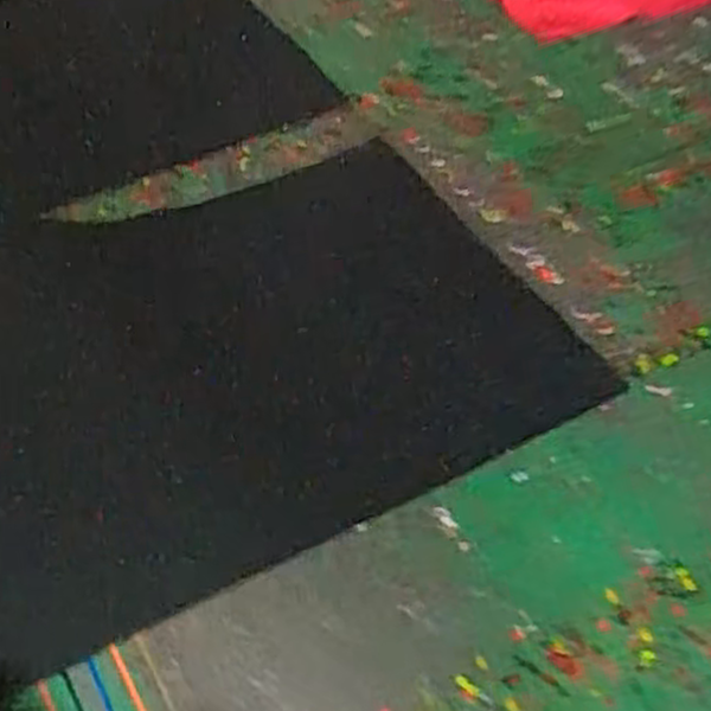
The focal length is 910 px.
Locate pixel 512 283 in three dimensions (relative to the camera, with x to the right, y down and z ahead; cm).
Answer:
(11.8, -5.7, 75.2)

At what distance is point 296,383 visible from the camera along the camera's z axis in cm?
77.5

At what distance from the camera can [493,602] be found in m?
0.587

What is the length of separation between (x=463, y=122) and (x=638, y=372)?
29.0 cm

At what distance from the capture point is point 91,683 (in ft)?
1.686

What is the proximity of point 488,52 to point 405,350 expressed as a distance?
0.341 m

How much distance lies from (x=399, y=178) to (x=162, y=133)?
0.370 m

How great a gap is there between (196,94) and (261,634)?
678 mm

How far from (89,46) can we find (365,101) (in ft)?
1.065

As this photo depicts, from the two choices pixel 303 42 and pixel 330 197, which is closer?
pixel 330 197

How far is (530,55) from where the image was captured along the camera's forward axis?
91.9cm

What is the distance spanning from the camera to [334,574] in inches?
22.84

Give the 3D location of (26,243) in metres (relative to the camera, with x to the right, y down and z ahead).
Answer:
(-0.273, -0.094, 0.723)

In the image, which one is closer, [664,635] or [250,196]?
[664,635]

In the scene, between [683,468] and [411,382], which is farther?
[411,382]

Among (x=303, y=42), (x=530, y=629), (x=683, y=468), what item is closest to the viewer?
(x=530, y=629)

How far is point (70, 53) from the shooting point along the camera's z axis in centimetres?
95.2

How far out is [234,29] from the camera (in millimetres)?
967

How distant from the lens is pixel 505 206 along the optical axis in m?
0.802

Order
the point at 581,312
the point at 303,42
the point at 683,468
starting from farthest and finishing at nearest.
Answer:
the point at 303,42, the point at 581,312, the point at 683,468

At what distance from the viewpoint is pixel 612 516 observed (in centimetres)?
63.4

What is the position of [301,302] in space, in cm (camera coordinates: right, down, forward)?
(-4.8, -4.4, 76.7)

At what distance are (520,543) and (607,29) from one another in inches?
22.55
